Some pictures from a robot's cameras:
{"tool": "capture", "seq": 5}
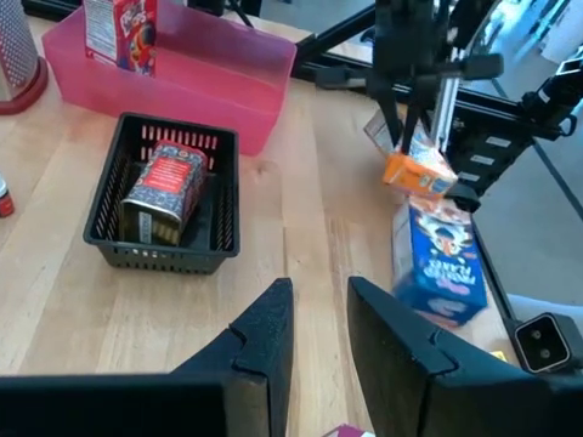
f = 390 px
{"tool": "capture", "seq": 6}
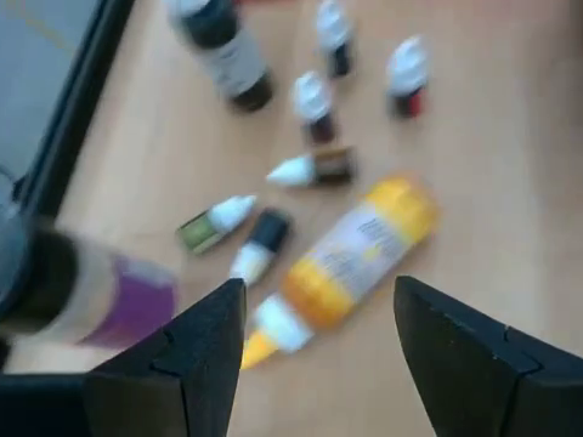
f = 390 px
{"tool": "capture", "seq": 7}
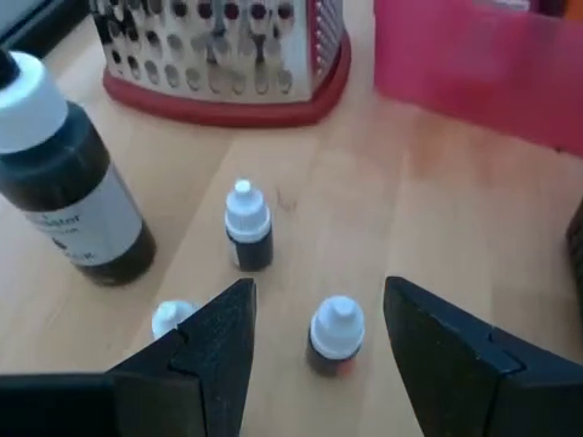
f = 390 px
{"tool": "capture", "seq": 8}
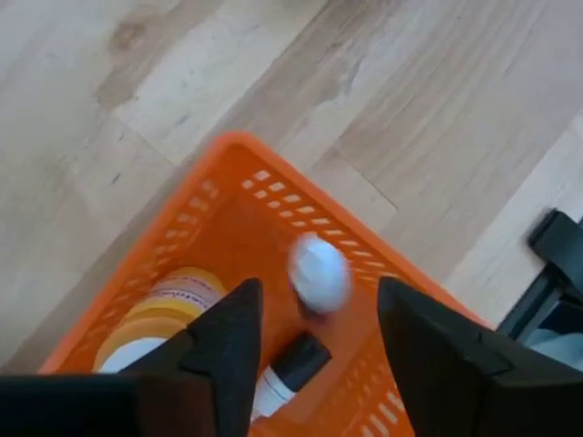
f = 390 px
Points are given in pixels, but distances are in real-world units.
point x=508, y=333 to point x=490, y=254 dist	5 cm
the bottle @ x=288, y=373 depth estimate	17 cm
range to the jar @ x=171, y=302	13 cm
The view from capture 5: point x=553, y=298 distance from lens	167 cm
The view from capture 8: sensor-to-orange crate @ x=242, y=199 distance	18 cm
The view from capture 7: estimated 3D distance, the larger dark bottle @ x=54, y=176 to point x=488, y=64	20 cm
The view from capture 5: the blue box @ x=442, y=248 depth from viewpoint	38 cm
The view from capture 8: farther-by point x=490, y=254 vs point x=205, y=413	16 cm
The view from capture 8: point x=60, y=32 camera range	16 cm
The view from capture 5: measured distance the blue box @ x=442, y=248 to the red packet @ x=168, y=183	26 cm
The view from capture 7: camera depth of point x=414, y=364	9 cm
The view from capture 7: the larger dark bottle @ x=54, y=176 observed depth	11 cm
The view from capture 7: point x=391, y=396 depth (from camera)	14 cm
